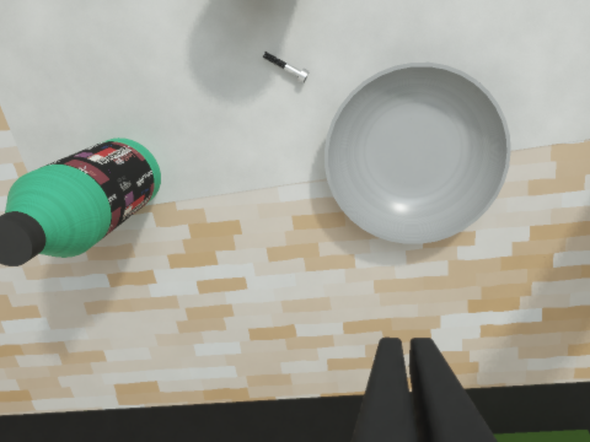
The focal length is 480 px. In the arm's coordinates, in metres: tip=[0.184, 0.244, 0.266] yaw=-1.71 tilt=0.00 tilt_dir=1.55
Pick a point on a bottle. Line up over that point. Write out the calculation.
Bottle: at (73, 203)
Spot straight below the gripper: (372, 121)
Gap right in the image: about -0.192 m
Gap up in the image: about -0.032 m
Image right, in the arm's axes = (cos(yaw), sin(yaw)) = (cos(-1.71), sin(-1.71)) = (-0.139, -0.990)
Image up, in the arm's axes = (-sin(yaw), cos(yaw)) = (0.990, -0.139)
Move = gap right * image right + gap up * image up = -0.192 * (-0.139, -0.990) + (-0.032) * (0.990, -0.139) = (-0.005, 0.195) m
Target = tip + move = (0.184, 0.244) + (-0.005, 0.195) = (0.179, 0.439) m
Distance to move = sqrt((-0.005)^2 + 0.195^2) = 0.195 m
Lined up already (within 0.02 m)? 0.195 >= 0.02, so no
